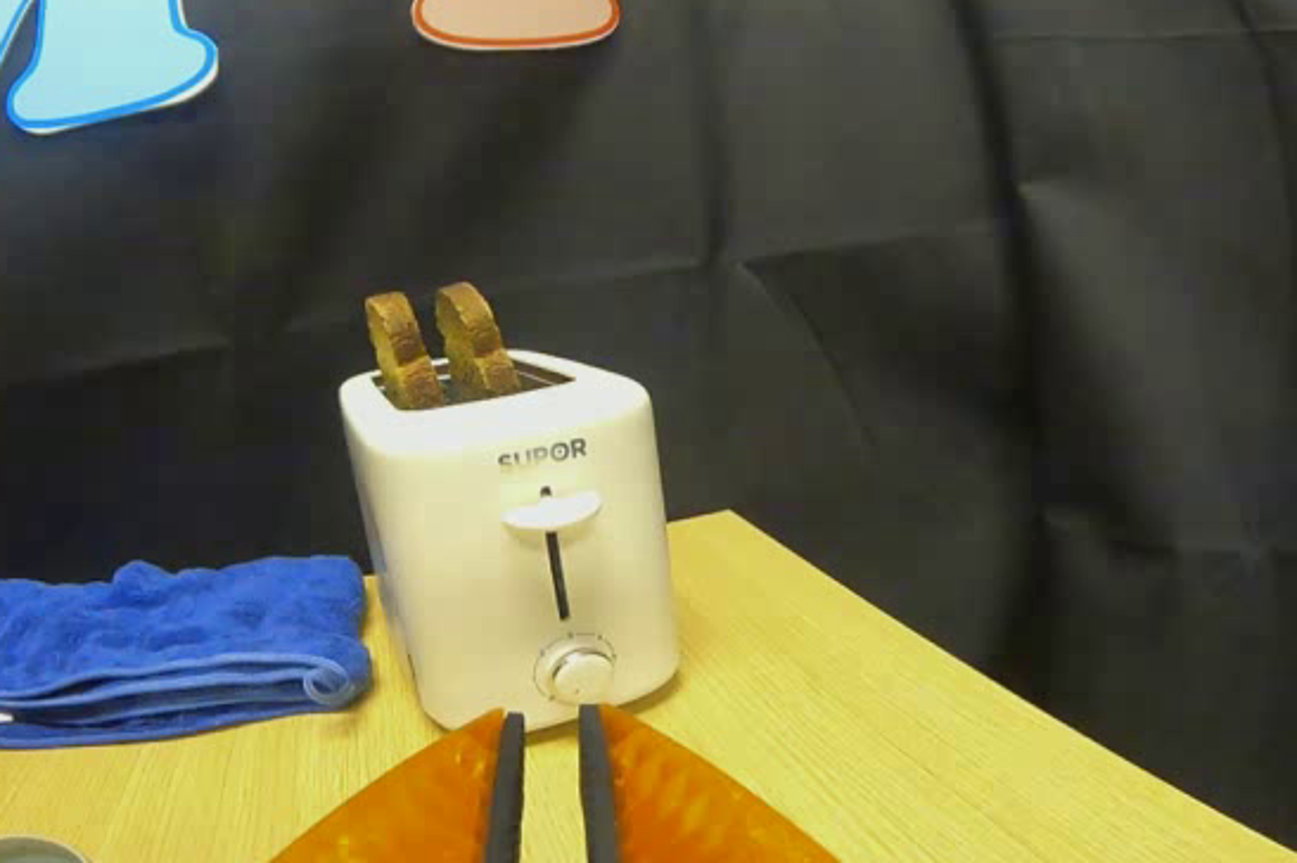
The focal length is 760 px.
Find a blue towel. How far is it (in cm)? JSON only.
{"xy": [143, 657], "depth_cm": 30.9}
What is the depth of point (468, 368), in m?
0.34
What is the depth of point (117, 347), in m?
0.41
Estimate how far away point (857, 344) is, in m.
0.48
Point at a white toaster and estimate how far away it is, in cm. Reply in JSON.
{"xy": [510, 484], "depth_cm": 25.8}
